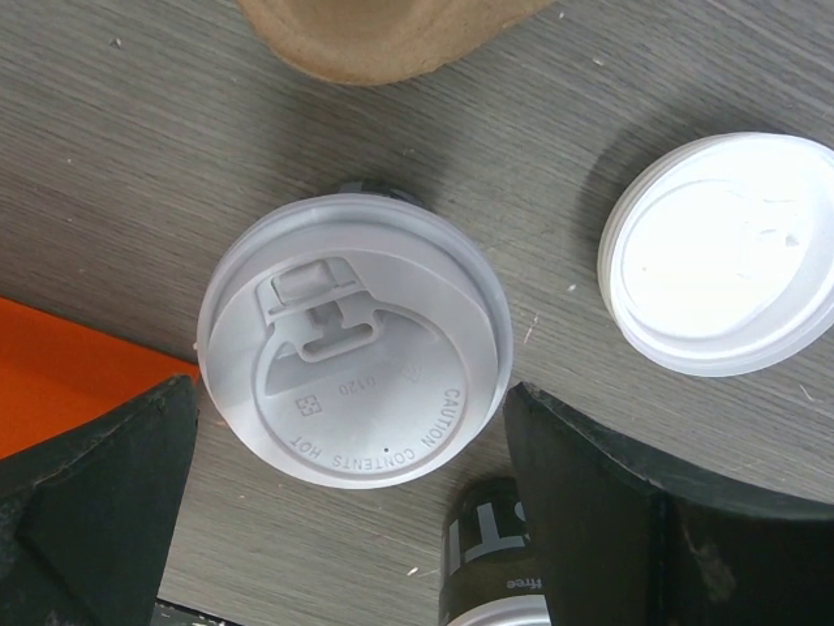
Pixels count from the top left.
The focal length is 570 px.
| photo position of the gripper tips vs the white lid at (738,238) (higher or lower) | lower |
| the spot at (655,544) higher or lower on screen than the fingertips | lower |
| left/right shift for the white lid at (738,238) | 0.151 m to the right |
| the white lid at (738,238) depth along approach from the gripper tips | 0.083 m |
